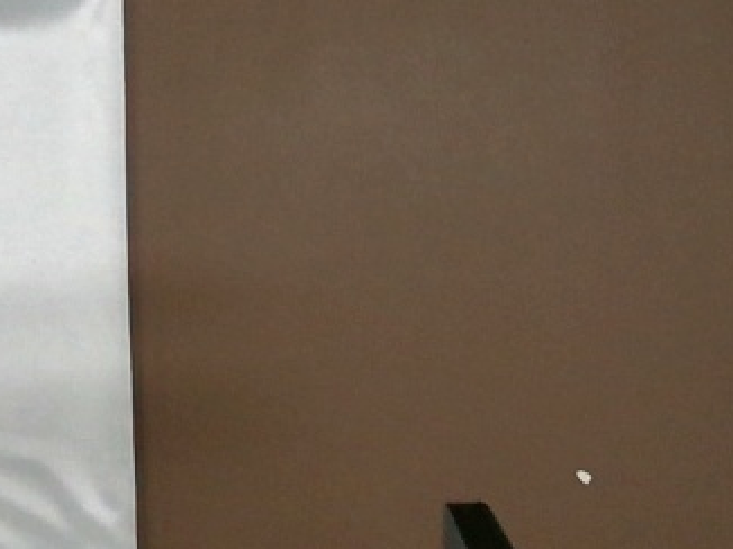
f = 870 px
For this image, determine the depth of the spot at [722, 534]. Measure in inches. Estimated at 25 inches.
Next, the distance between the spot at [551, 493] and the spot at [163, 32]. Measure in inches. I get 16 inches.
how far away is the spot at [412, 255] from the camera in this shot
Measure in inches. I'd say 23 inches.
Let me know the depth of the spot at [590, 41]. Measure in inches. Roughly 23 inches.
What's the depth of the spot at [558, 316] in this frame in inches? 24 inches or so.
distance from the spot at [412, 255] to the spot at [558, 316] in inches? Just about 4 inches.
